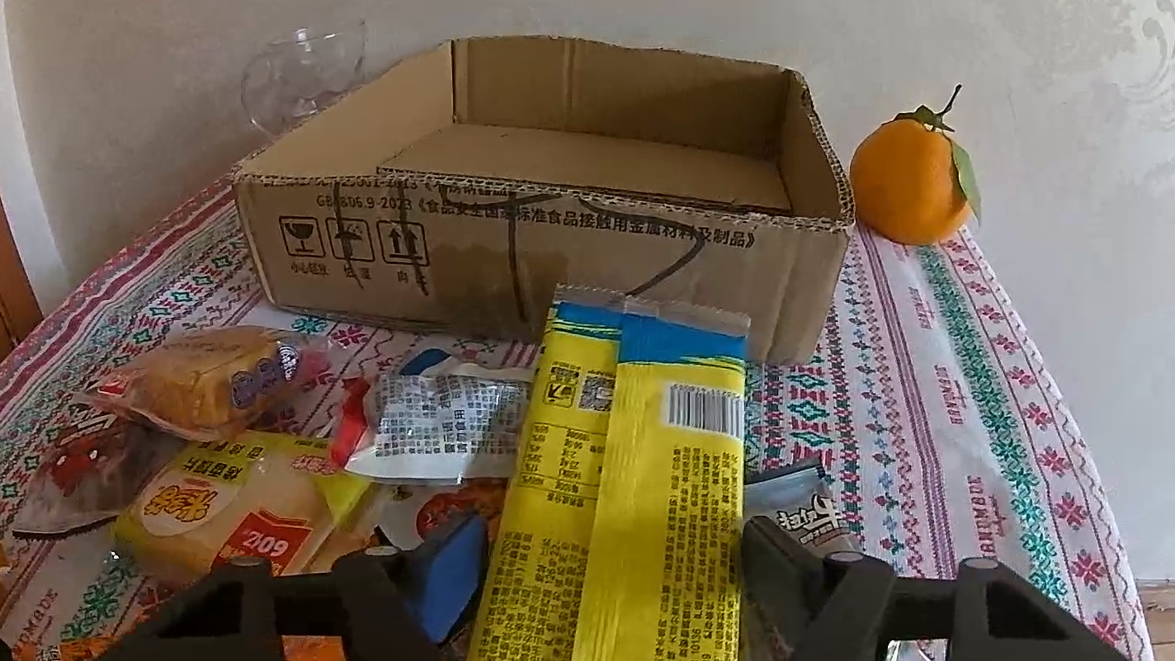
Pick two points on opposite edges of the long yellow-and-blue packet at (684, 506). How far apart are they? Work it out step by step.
Actual size ~ 3.9 cm
Opposite edges: (596, 502), (741, 509)
Size in the image = sqrt((741 - 596)**2 + (509 - 502)**2) = 145 px
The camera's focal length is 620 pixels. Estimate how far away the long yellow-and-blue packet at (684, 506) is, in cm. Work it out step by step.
Distance from the camera = focal length * actual size / size in the image = 620 * 3.9 / 145 = 16.7 cm
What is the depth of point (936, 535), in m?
0.188
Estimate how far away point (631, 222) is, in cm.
20.2
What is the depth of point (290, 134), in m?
0.246
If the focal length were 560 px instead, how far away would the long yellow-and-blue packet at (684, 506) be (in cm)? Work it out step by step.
Distance from the camera = focal length * actual size / size in the image = 560 * 3.9 / 145 = 15.1 cm
